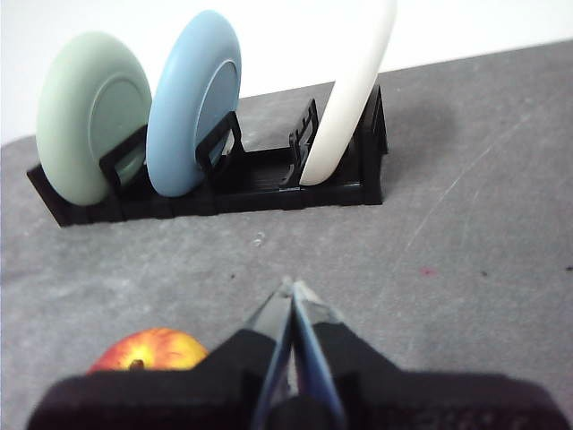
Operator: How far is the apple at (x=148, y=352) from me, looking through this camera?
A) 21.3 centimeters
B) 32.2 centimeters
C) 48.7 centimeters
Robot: A)
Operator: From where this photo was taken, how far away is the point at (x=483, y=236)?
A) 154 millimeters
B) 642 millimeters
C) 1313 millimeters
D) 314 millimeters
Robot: D)
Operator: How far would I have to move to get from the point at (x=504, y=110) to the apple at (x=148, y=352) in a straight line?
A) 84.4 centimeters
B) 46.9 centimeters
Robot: B)
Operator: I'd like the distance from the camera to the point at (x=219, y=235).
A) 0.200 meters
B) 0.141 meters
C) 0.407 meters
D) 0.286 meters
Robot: C)
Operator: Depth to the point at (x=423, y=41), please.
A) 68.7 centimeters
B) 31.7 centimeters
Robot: A)
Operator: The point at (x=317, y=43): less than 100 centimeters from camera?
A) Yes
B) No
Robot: A)
